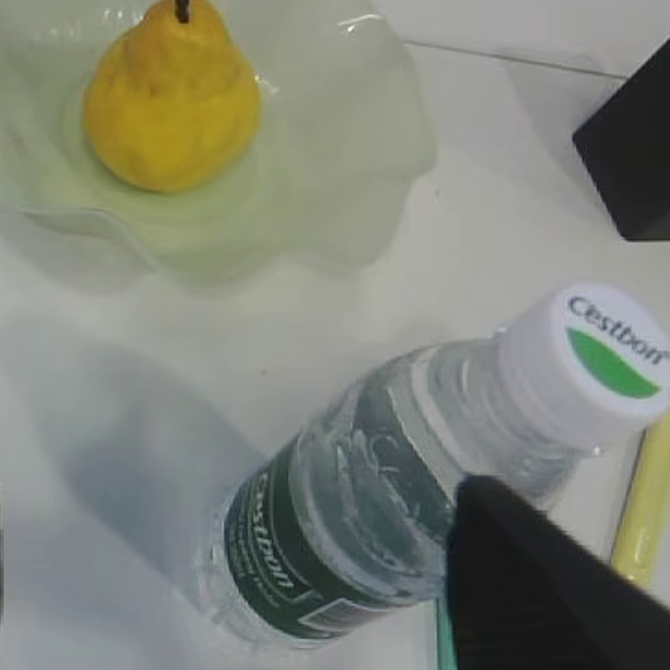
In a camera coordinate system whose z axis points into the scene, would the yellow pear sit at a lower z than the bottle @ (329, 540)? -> no
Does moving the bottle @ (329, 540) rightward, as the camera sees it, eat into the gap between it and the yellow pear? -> no
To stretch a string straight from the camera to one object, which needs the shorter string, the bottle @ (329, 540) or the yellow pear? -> the bottle
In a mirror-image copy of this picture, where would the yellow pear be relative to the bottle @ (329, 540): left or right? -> right
